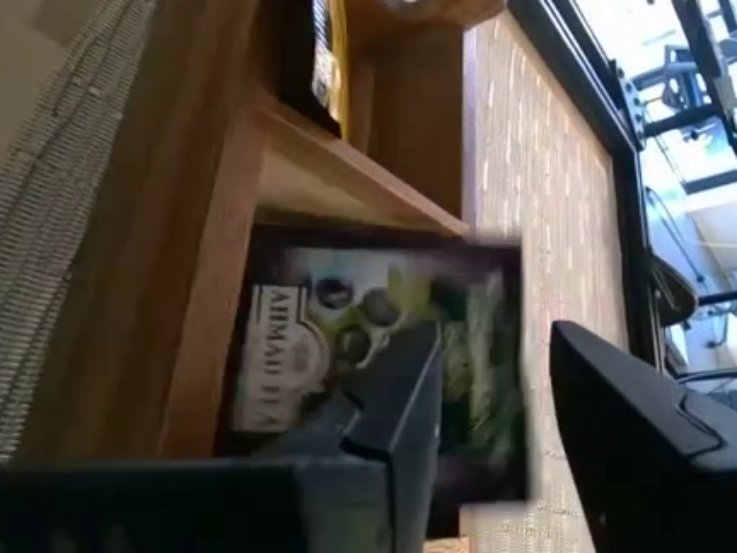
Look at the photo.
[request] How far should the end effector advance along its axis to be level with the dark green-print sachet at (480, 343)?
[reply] 2.3 centimeters.
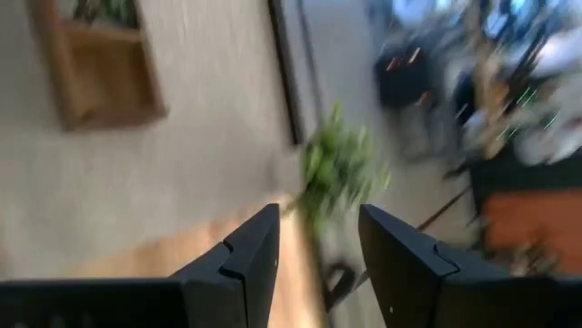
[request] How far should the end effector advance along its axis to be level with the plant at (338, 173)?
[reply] 26.1 centimeters.
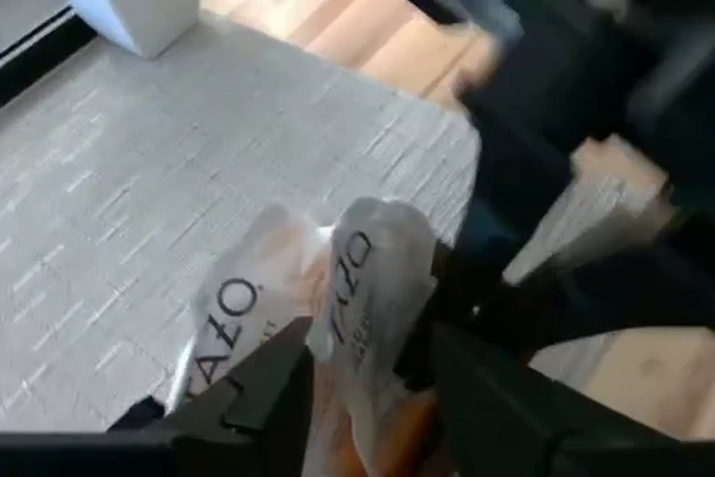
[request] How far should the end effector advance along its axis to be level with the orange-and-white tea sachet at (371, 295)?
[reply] 2.6 centimeters.
